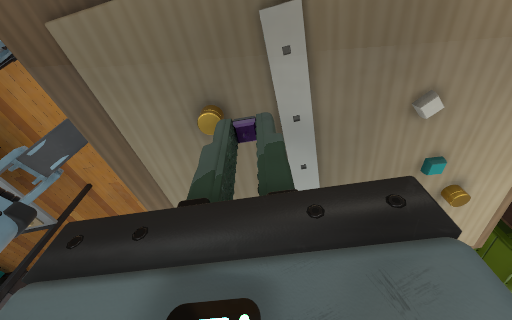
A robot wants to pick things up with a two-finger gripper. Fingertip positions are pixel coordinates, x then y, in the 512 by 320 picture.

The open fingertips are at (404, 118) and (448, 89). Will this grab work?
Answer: Yes

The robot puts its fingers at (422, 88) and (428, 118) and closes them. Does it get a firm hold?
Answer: Yes

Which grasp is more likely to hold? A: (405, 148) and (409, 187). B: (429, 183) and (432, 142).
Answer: B

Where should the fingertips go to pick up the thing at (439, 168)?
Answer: [[413, 166], [451, 161]]

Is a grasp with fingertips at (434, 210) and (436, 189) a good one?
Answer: No

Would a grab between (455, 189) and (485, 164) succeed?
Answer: No

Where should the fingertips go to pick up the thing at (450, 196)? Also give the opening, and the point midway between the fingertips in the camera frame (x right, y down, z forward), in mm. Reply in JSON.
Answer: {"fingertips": [[434, 202], [471, 182]], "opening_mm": 44, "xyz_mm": [242, 40, 273]}

